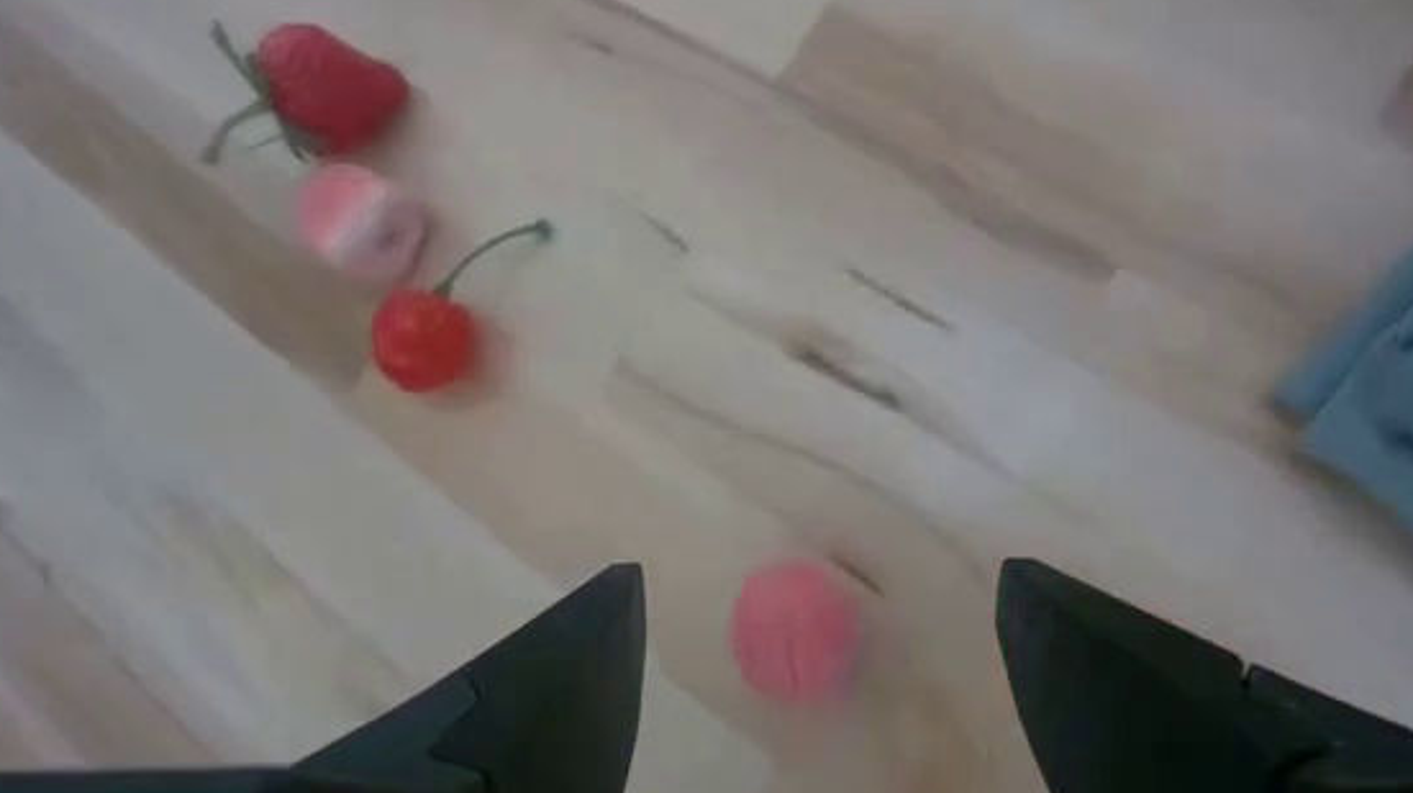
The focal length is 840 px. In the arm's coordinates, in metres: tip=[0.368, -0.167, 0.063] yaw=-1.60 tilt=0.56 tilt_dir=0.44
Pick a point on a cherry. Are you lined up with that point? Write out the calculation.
Cherry: at (424, 340)
Where the gripper would land: (891, 579)
Gap right in the image ≈ -0.109 m
Gap up in the image ≈ 0.056 m
Image right, in the arm's axes = (cos(yaw), sin(yaw)) = (cos(-1.60), sin(-1.60)) = (-0.029, -1.000)
Image up, in the arm's axes = (-sin(yaw), cos(yaw)) = (1.000, -0.029)
Move = gap right · image right + gap up · image up = -0.109 · (-0.029, -1.000) + 0.056 · (1.000, -0.029) = (0.059, 0.107) m
Target = tip + move = (0.368, -0.167) + (0.059, 0.107) = (0.427, -0.060) m
Length of the move = √(0.059² + 0.107²) = 0.122 m
Lined up (within 0.02 m)? 0.122 ≥ 0.02, so no
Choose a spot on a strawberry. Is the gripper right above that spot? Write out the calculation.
Strawberry: at (326, 85)
Where the gripper would land: (891, 579)
Gap right in the image ≈ -0.140 m
Gap up in the image ≈ 0.124 m
Image right, in the arm's axes = (cos(yaw), sin(yaw)) = (cos(-1.60), sin(-1.60)) = (-0.029, -1.000)
Image up, in the arm's axes = (-sin(yaw), cos(yaw)) = (1.000, -0.029)
Move = gap right · image right + gap up · image up = -0.140 · (-0.029, -1.000) + 0.124 · (1.000, -0.029) = (0.128, 0.136) m
Target = tip + move = (0.368, -0.167) + (0.128, 0.136) = (0.496, -0.031) m
Length of the move = √(0.128² + 0.136²) = 0.187 m
Lined up (within 0.02 m)? 0.187 ≥ 0.02, so no
